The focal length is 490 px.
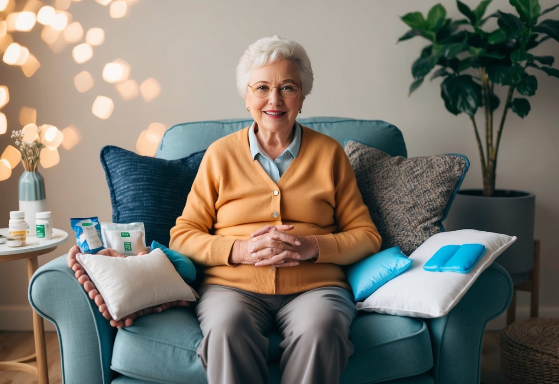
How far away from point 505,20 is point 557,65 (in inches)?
21.1

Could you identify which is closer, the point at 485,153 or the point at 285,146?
the point at 285,146

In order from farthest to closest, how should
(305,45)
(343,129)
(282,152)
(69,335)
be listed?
(305,45) > (343,129) > (282,152) > (69,335)

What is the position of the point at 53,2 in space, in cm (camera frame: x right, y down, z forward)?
(-111, -92, 241)

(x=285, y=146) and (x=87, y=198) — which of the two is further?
(x=87, y=198)

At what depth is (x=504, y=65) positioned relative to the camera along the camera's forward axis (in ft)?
7.07

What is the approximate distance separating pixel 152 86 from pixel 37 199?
0.80m

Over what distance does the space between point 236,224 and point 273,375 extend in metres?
0.51

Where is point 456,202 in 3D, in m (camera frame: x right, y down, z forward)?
(0.82, 0.05, 2.29)

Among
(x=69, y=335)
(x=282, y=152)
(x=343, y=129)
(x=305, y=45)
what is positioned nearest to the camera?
(x=69, y=335)

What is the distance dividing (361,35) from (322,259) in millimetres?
1364

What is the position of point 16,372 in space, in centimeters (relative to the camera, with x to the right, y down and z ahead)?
(-115, 79, 215)

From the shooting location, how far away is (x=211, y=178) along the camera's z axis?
1646mm

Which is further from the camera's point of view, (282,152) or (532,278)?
(532,278)

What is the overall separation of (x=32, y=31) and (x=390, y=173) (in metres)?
1.87

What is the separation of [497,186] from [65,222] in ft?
7.32

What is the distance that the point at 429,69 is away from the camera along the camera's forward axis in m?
2.19

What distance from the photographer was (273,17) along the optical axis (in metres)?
2.42

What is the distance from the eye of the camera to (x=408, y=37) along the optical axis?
2.24m

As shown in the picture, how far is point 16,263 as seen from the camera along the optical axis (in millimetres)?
2584

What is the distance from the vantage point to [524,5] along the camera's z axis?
209cm

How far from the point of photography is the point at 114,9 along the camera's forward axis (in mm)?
2424

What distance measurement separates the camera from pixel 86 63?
2449 millimetres
